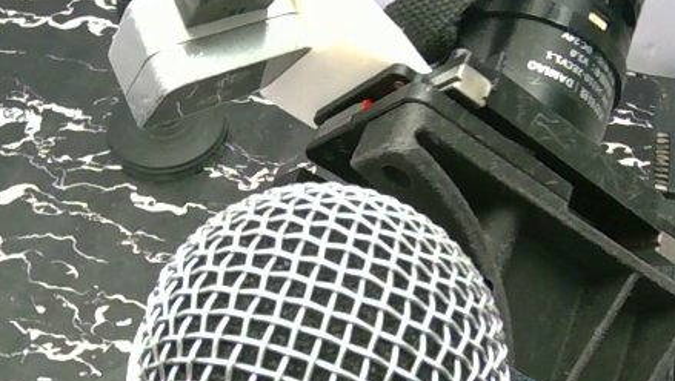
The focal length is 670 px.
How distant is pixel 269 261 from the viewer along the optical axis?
82 mm

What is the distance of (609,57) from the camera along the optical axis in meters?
0.195

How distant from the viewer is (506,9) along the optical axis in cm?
19.5

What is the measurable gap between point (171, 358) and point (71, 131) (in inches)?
23.16

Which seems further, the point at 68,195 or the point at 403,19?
the point at 68,195

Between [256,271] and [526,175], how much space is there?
0.093 metres

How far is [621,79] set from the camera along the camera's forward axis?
0.660 ft

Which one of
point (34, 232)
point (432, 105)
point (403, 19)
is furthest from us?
point (34, 232)

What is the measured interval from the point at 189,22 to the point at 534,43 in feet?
0.311

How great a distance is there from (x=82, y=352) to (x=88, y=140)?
0.212m

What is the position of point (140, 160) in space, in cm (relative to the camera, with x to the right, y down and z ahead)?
(-17.0, -2.5, 57.9)

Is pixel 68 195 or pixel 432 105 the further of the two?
pixel 68 195

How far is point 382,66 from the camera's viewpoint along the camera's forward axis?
171 mm

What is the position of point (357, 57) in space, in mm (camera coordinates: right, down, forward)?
(5, -33, 170)

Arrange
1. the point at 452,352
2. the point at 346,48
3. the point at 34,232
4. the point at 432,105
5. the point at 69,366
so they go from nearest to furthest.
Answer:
the point at 452,352 < the point at 432,105 < the point at 346,48 < the point at 69,366 < the point at 34,232

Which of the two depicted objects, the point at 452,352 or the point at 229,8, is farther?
the point at 229,8

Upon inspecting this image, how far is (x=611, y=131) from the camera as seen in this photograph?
632mm

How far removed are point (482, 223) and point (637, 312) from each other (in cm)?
5.7

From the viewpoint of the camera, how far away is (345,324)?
0.077m

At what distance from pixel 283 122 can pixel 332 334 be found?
0.560 metres

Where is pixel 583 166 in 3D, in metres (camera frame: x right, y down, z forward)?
(0.062, -0.006, 0.170)

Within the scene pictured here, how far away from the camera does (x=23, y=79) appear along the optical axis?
0.659m

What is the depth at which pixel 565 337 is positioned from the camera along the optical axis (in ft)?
0.557
